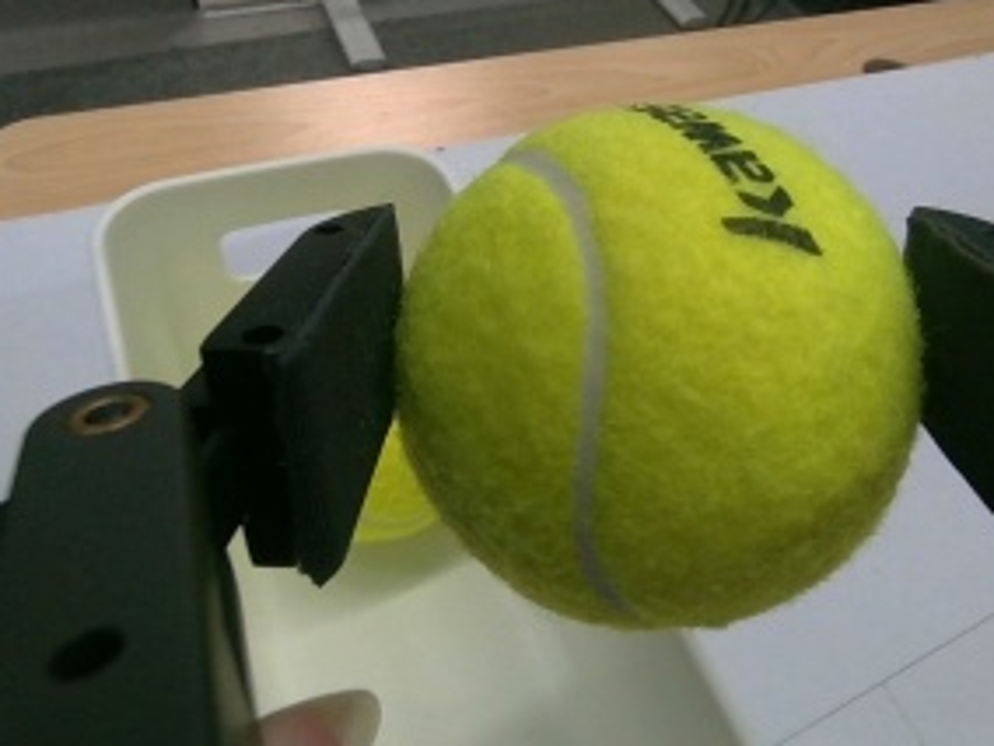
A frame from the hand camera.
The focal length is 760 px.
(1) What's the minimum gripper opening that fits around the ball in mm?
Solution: Approx. 55 mm
